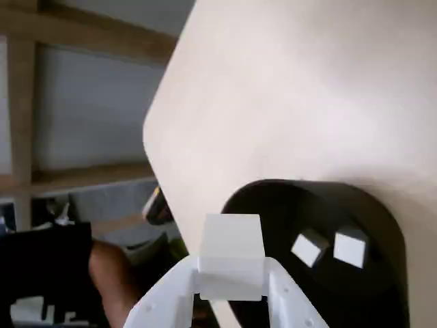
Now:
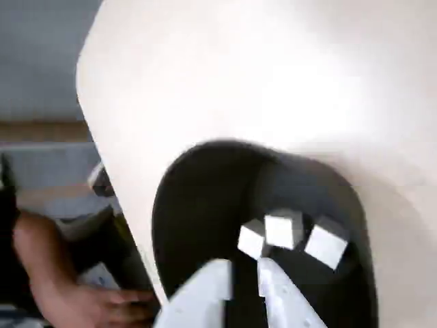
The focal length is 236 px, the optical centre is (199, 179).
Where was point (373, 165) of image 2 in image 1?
[400, 184]
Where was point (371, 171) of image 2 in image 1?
[399, 189]
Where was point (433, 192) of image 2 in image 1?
out of view
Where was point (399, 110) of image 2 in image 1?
[416, 134]
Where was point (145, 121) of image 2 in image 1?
[191, 156]
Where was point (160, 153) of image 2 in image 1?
[206, 183]
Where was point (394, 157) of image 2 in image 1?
[417, 176]
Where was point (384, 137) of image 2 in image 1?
[406, 158]
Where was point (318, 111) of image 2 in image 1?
[343, 140]
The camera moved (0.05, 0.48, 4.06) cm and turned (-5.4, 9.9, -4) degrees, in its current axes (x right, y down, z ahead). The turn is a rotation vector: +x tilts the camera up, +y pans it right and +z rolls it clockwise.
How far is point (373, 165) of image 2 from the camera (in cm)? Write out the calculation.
Match in image 1: (400, 184)
Lens distortion: small
Corrected for the turn = (400, 184) rotated by (5.4, -9.9, 4) degrees = (338, 173)
Shift in x = 338 − 373 = -35 px
Pixels from centre = 338 − 199 = 139 px
Depth = (focal length × move right − pixels from centre × move ahead) ÷ shift = (236 × 0.05 − 139 × 4.06) ÷ (-35) = (11.8 − 564.34) ÷ (-35) = -552.54 ÷ (-35) = 15.8 cm
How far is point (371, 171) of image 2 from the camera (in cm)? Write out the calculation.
Match in image 1: (399, 189)
Lens distortion: small
Corrected for the turn = (399, 189) rotated by (5.4, -9.9, 4) degrees = (337, 178)
Shift in x = 337 − 371 = -34 px
Pixels from centre = 337 − 199 = 138 px
Depth = (focal length × move right − pixels from centre × move ahead) ÷ shift = (236 × 0.05 − 138 × 4.06) ÷ (-34) = (11.8 − 560.28) ÷ (-34) = -548.48 ÷ (-34) = 16.1 cm
